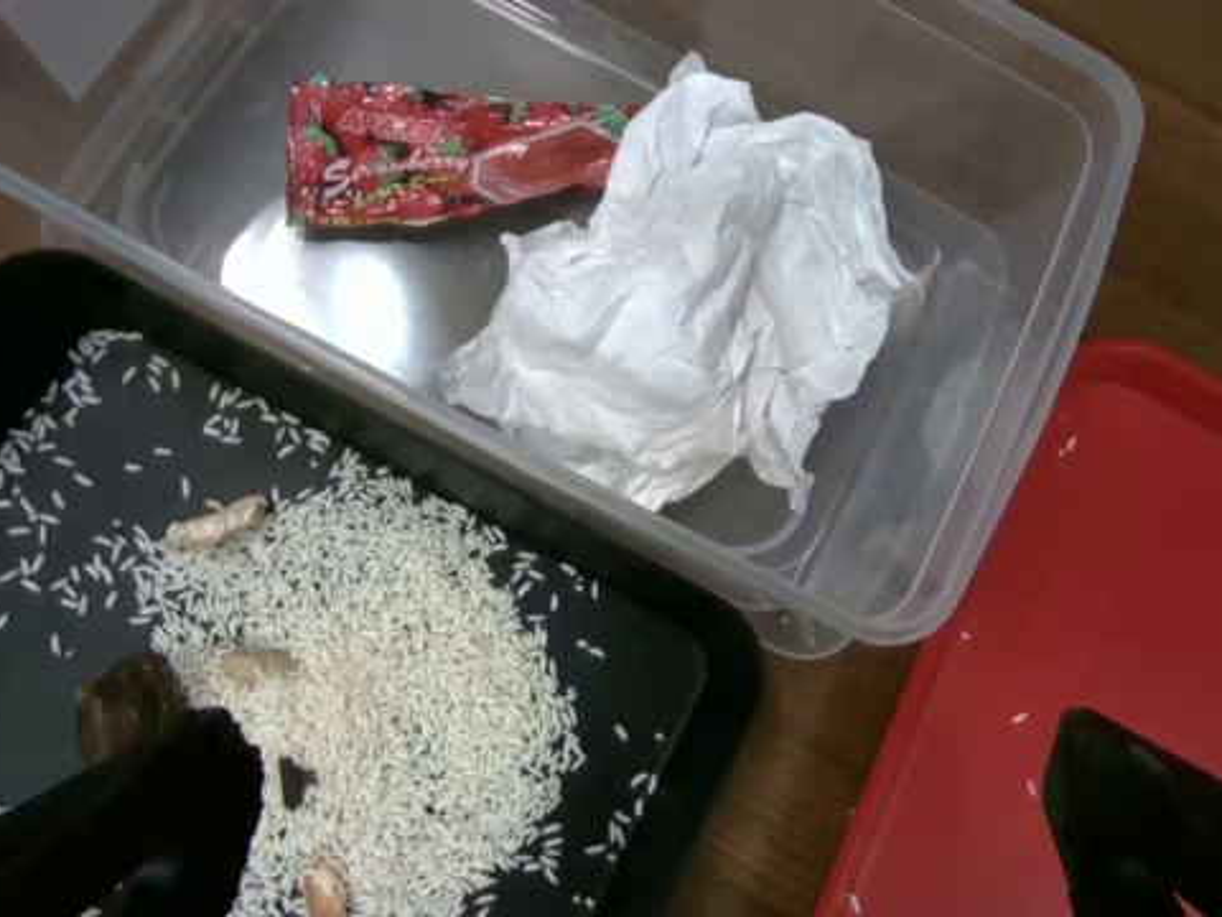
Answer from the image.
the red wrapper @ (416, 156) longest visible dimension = 113 mm
